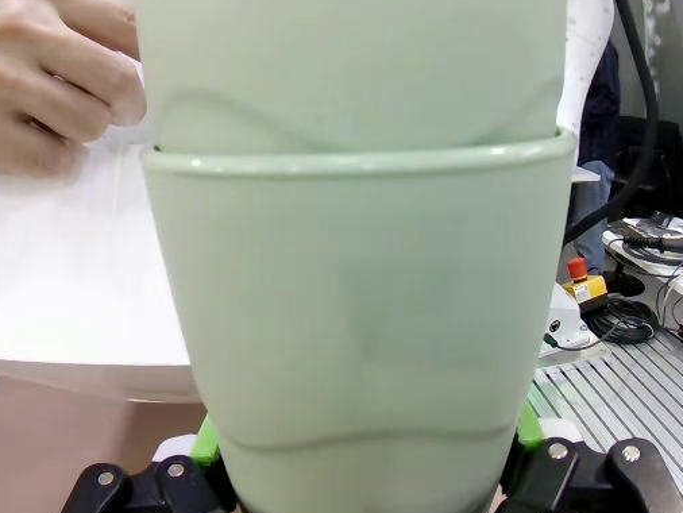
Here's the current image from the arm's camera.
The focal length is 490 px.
[INFO] distance camera to the spot at pixel 658,182: 241.7 cm.
[INFO] depth at the spot at pixel 633,313: 86.8 cm.
[INFO] 3D dist the spot at pixel 624,409 to the spot at pixel 196,235: 76.5 cm.
[INFO] proximity winner the spot at pixel 217,265 vs the spot at pixel 604,309: The spot at pixel 217,265.
[INFO] the spot at pixel 521,6 depth: 5.5 cm.
[INFO] measured distance the spot at pixel 521,6 to the spot at pixel 633,313: 100.4 cm.
[INFO] the spot at pixel 604,309 / the spot at pixel 658,182 distance: 209.0 cm.
